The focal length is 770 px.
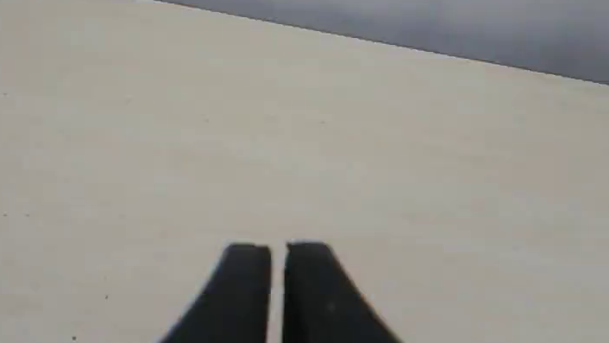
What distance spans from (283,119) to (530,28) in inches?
11.37

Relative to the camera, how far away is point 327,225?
0.45 metres

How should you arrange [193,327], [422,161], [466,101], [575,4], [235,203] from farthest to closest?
[575,4], [466,101], [422,161], [235,203], [193,327]

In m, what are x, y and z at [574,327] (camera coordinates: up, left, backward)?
(-0.080, -0.139, -0.416)

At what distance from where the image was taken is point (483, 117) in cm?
60.1

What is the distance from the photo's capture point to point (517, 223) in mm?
486

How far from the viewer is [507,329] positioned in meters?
0.41

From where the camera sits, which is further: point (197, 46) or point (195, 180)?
point (197, 46)

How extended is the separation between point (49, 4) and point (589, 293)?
47.4cm

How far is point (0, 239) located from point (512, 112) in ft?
1.30

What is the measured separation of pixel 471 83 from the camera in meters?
0.65

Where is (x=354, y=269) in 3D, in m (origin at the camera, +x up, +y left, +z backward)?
(-0.053, -0.027, -0.422)

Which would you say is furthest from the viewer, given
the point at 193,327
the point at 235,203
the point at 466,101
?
the point at 466,101

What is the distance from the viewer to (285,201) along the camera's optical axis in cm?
46.4

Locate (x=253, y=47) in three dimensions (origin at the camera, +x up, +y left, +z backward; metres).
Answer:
(0.104, 0.043, -0.641)

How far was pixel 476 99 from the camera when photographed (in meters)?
0.62

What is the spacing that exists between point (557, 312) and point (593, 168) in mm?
173

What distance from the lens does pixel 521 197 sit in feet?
1.68

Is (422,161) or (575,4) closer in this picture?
(422,161)

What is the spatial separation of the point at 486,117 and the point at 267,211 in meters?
0.23

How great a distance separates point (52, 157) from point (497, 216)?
0.906ft

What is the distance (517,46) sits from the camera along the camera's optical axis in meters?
0.72

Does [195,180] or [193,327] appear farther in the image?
[195,180]
